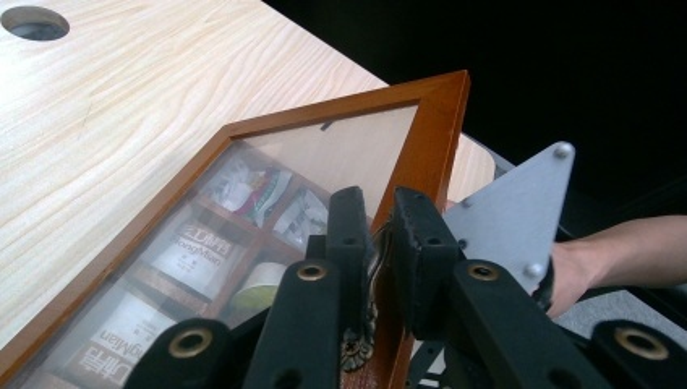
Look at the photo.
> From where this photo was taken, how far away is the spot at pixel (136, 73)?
34.9 cm
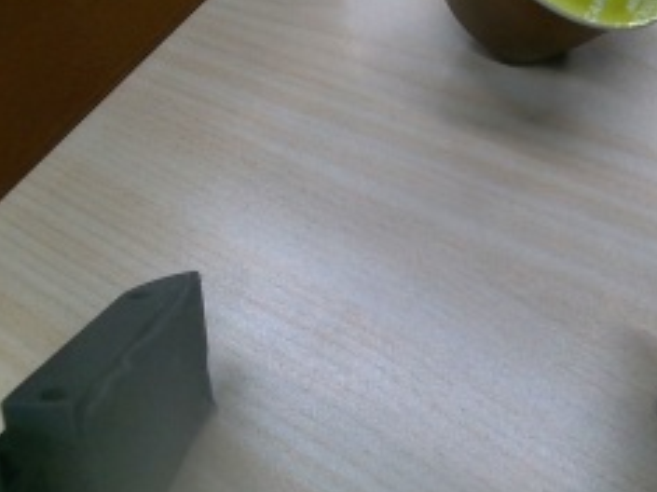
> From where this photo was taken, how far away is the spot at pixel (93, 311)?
11.7 cm
